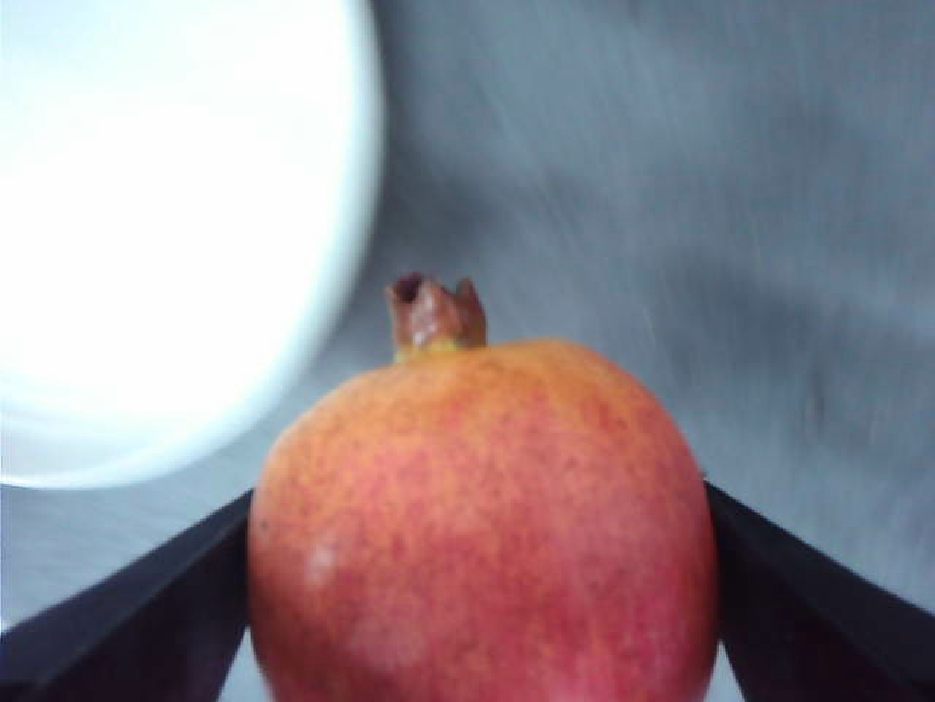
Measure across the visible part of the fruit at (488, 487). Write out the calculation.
Real size ≈ 6.6 cm
Edges: (257, 487), (704, 487)
Size in pixels = 704 − 257 = 447 px
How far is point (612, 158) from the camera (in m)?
0.17
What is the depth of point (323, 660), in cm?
7.8
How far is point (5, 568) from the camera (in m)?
0.22
